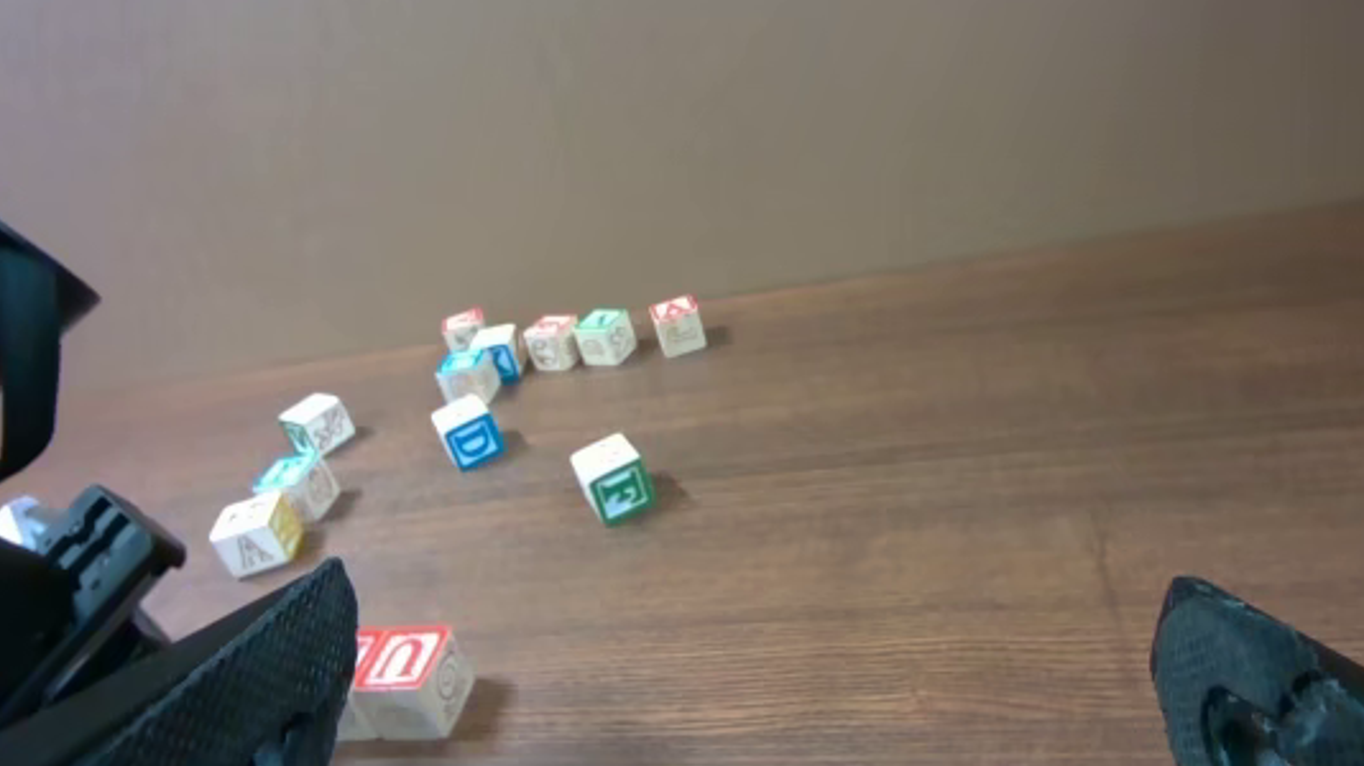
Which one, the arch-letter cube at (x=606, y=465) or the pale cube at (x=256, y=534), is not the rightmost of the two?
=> The pale cube.
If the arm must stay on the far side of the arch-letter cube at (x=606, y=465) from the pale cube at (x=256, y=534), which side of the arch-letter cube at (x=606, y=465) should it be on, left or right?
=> Right.
